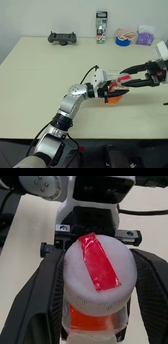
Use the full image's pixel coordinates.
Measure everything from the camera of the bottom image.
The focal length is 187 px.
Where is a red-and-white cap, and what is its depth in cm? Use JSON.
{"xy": [98, 271], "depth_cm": 8.7}
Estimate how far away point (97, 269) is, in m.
0.088
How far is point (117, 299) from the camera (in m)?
0.083
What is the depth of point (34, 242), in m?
0.329
